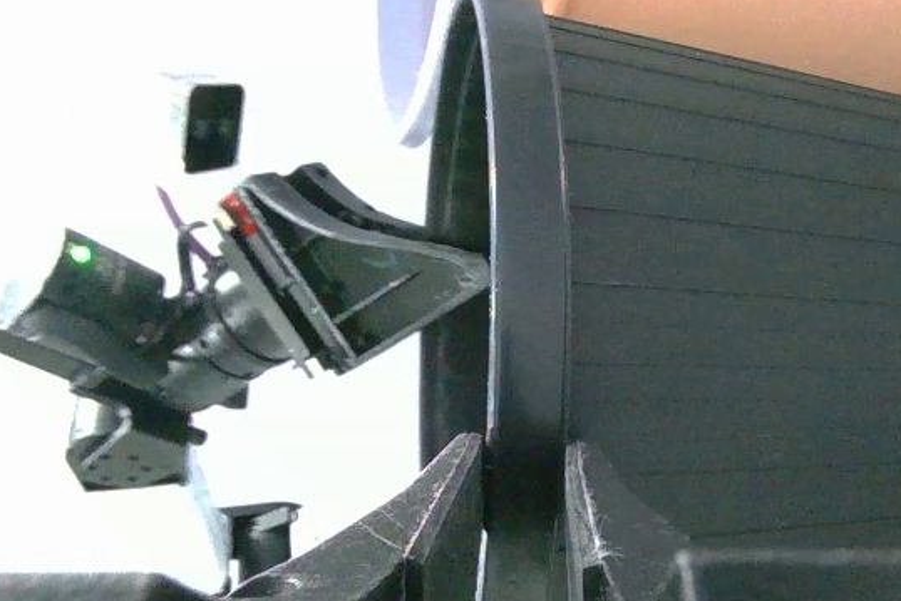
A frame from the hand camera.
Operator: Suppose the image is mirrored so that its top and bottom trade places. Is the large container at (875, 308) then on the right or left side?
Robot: right
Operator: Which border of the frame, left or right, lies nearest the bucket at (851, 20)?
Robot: right
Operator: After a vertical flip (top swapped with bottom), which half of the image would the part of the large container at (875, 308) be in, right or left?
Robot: right
